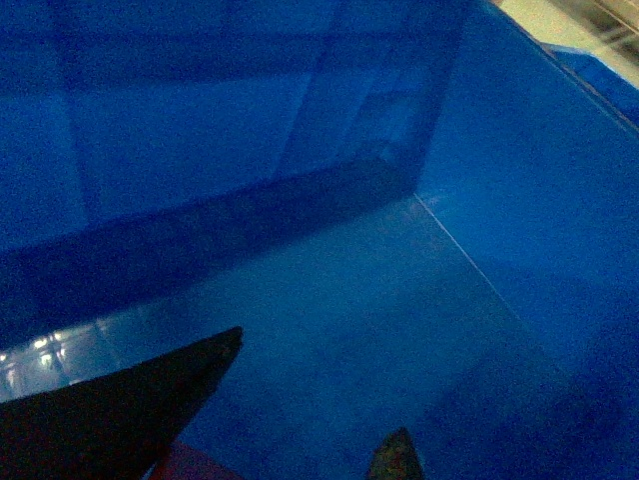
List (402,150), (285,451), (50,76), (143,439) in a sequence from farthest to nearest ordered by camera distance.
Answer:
1. (402,150)
2. (285,451)
3. (50,76)
4. (143,439)

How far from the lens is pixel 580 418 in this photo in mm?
314

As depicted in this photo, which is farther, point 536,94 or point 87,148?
point 536,94

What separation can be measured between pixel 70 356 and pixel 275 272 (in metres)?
0.13

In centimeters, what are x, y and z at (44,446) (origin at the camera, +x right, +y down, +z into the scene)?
(-3.9, 2.7, 5.5)

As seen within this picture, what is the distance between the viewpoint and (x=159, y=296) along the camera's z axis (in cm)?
23.4

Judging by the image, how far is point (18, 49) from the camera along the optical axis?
0.15m

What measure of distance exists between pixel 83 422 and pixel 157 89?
0.548 feet

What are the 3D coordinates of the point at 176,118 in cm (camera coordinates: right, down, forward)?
(-7.9, -6.9, 21.0)

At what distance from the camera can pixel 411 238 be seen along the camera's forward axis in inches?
14.45

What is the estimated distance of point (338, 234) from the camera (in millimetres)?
330

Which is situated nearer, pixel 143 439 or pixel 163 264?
pixel 143 439

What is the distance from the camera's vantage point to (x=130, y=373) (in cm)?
7.6

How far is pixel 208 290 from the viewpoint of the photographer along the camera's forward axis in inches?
9.85

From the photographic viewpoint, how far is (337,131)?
0.32m

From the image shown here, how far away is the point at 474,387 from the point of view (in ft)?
0.96

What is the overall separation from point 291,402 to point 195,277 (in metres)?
0.10

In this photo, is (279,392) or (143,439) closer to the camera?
(143,439)

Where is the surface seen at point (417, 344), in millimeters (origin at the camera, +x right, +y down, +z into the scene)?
(67, 69, 293)

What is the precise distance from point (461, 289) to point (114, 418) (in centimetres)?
33.0

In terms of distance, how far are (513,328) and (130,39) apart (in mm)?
336

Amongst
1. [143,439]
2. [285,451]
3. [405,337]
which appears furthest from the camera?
[405,337]

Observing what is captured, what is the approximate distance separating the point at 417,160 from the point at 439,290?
12.6cm
